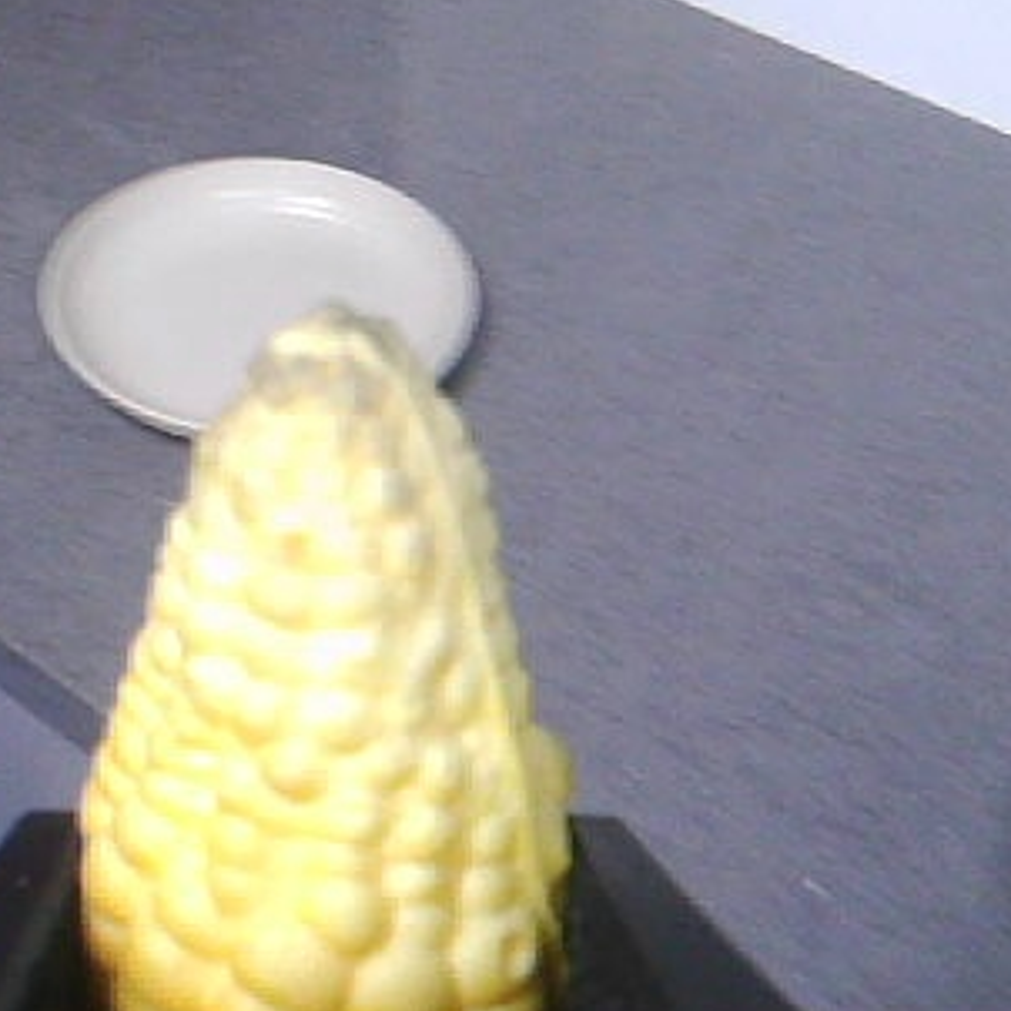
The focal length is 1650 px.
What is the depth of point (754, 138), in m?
0.916
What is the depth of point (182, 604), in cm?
10.6
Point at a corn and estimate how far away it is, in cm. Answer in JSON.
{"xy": [323, 801], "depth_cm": 10.0}
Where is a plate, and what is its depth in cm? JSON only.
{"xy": [169, 282], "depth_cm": 82.0}
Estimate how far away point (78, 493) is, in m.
0.734
